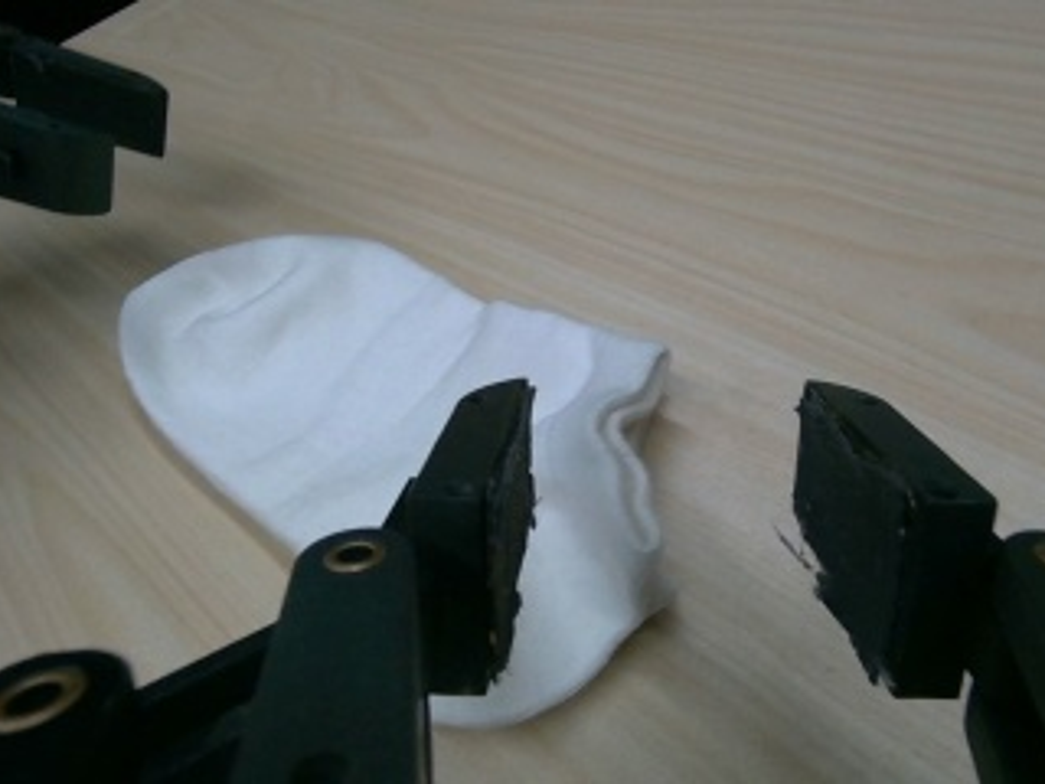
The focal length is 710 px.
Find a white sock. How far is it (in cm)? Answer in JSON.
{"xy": [308, 351], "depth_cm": 19.9}
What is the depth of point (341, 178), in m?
0.264
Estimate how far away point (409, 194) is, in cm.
24.9
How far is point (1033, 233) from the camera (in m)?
0.186
